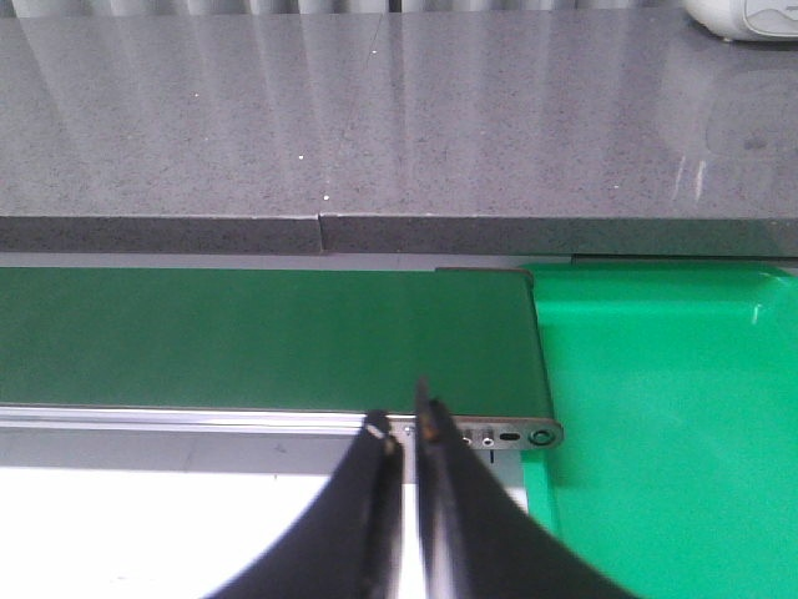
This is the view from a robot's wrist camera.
left or right of the jaws: the green tray at (x=668, y=486)
Answer:
Right
you need to point at the green tray at (x=668, y=486) - up or down in your camera picture?
Answer:
Down
Would moving the gripper 10 cm in its pointing direction leave it still before the green tray at (x=668, y=486)? Yes or no?
Answer:
Yes
